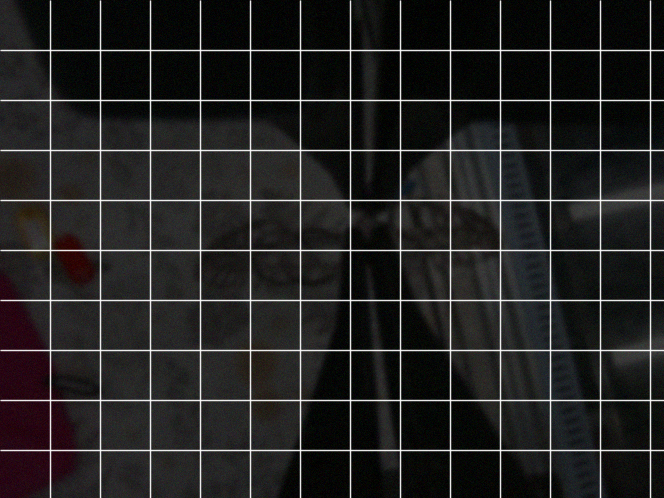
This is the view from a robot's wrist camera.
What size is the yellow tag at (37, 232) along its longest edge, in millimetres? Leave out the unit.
50
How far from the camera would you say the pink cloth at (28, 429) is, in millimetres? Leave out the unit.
383
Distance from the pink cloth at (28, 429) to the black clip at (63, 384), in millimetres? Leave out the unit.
45
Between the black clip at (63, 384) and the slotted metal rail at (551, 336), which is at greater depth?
slotted metal rail
